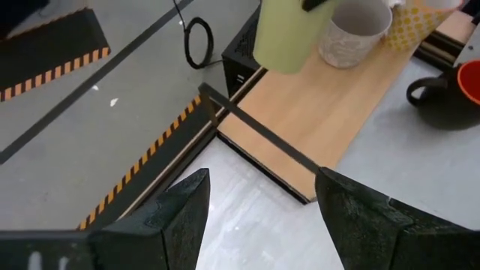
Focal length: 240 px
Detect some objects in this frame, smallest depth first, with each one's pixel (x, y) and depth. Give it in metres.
1. black mug: [451, 100]; 0.389 m
2. yellow polka dot cup: [413, 21]; 0.399 m
3. white patterned cup: [355, 27]; 0.425 m
4. wooden board: [319, 109]; 0.430 m
5. wooden board: [458, 26]; 0.539 m
6. black metal box: [239, 64]; 0.867 m
7. black cable: [206, 62]; 1.484 m

